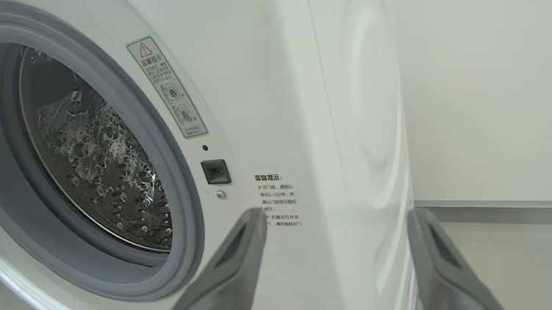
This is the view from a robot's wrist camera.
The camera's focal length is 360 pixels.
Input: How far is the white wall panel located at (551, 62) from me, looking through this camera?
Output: 66.7 cm
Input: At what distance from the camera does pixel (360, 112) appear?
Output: 36.4 cm
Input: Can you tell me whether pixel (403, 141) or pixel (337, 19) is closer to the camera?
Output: pixel (337, 19)
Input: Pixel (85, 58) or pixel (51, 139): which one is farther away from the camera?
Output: pixel (51, 139)
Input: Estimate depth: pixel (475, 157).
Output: 78.7 cm
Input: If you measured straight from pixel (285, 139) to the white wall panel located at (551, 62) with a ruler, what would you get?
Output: 69.6 cm
